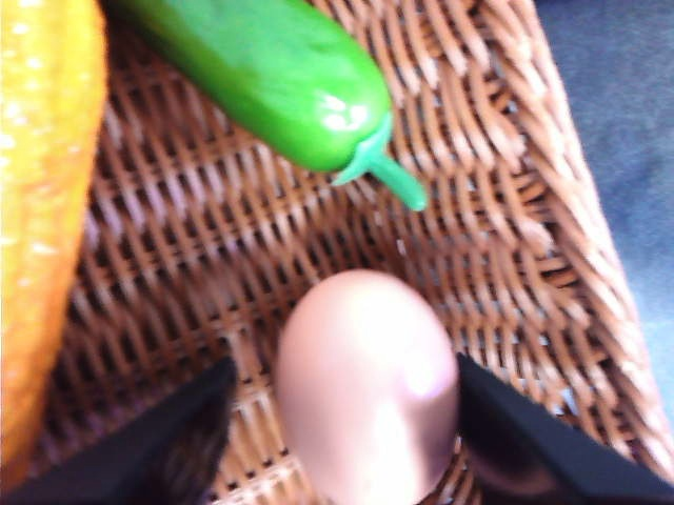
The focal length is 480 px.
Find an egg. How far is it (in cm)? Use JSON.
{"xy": [365, 374], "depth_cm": 9.7}
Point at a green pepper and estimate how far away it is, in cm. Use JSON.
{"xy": [275, 62], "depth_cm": 10.3}
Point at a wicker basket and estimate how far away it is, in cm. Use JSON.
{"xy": [212, 234], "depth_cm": 13.0}
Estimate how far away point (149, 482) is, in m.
0.078
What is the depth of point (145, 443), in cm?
8.1
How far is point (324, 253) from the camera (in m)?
0.144
